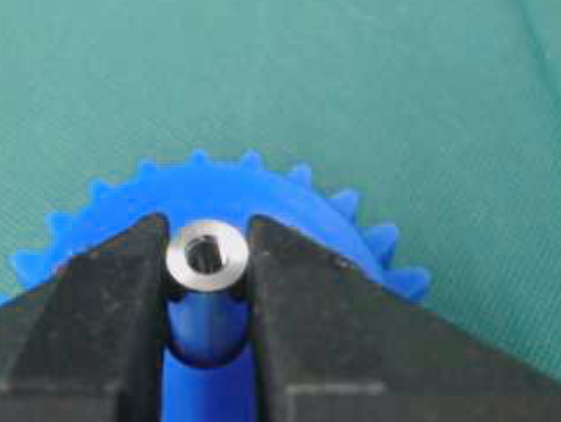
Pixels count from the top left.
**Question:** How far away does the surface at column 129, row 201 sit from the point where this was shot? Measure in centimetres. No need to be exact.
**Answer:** It's 19 cm away.

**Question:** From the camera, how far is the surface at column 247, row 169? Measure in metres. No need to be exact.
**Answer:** About 0.19 m.

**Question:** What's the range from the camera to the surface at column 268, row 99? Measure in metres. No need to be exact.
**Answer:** Looks like 0.25 m.

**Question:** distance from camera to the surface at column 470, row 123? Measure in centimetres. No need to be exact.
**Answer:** Somewhere near 25 cm.

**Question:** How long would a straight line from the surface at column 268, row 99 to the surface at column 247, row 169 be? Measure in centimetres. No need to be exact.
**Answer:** Roughly 6 cm in a straight line.

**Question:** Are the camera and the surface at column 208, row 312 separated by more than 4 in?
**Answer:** yes

